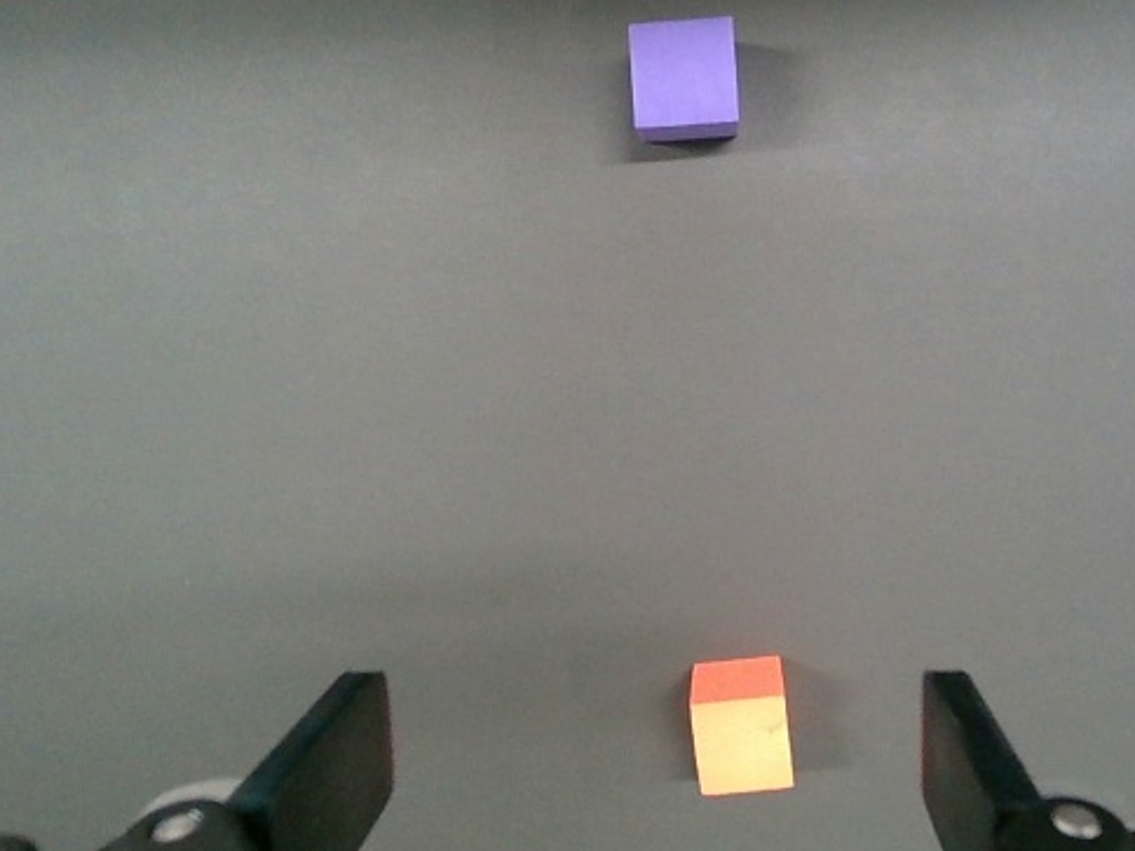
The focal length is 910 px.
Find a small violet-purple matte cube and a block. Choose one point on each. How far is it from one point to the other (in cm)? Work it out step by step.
Small violet-purple matte cube: at (683, 69), depth ≈ 52.5 cm
Block: at (742, 730), depth ≈ 57.2 cm
Offset across the image ≈ 40.3 cm
Depth offset = 57.2 - 52.5 = 4.7 cm
Distance = √(offset across the image² + depth offset²) = √(40.3² + 4.7²) = 40.6 cm
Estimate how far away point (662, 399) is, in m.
0.61
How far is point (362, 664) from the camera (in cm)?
63.7
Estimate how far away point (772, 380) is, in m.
0.60
